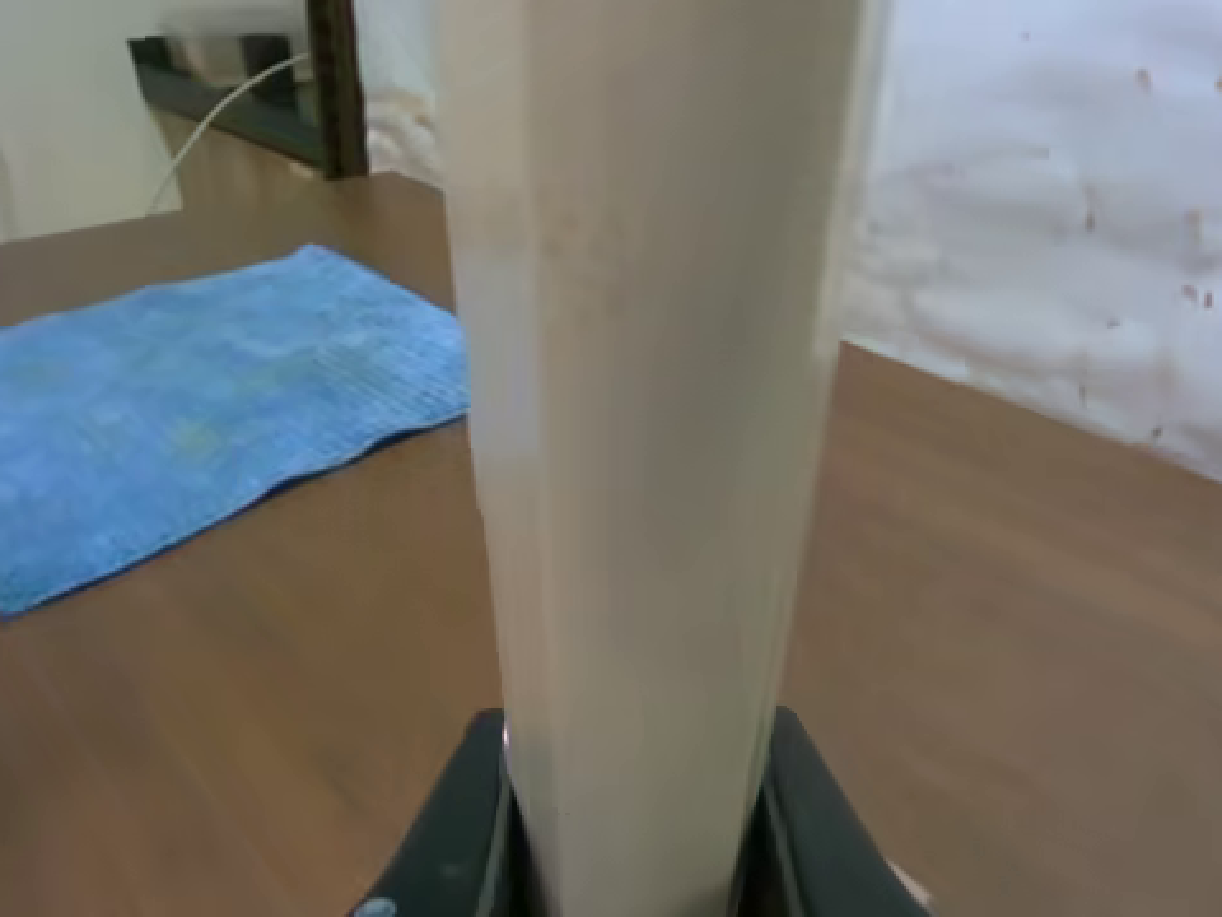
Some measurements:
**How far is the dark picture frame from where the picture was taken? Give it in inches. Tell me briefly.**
About 42.9 in.

